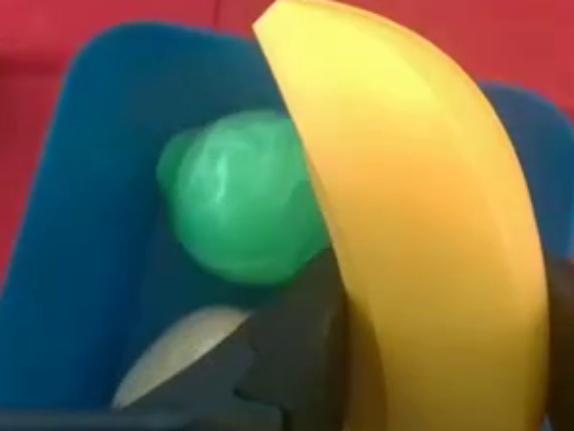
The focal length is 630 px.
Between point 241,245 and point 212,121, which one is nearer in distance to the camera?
point 241,245

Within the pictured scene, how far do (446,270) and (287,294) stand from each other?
22mm

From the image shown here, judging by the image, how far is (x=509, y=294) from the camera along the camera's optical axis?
3.25 inches

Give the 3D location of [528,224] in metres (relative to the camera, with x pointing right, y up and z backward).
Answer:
(0.034, -0.001, -0.084)

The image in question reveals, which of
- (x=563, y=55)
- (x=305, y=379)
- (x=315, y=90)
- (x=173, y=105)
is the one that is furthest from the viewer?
(x=563, y=55)

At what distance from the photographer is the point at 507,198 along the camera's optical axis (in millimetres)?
83

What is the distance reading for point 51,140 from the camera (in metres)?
0.150

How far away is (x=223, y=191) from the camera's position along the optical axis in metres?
0.171

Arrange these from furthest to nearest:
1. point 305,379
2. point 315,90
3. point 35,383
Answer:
1. point 35,383
2. point 315,90
3. point 305,379

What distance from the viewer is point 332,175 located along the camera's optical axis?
3.43 inches

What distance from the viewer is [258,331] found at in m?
0.076

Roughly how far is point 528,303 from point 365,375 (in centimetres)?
2.5

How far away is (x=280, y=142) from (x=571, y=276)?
10.2 cm

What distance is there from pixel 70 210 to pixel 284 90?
0.090m

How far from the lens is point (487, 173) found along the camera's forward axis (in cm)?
8.2

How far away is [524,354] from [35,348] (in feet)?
0.394

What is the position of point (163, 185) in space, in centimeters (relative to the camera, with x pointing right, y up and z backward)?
(-3.7, 0.9, -19.7)

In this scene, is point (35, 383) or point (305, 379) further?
point (35, 383)

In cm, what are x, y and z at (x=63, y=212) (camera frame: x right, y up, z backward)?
(-5.3, 0.1, -16.0)

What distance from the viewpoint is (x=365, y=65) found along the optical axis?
86 millimetres

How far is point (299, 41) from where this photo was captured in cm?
9.0

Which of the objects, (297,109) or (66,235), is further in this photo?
(66,235)

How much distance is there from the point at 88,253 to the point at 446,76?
11.9 centimetres
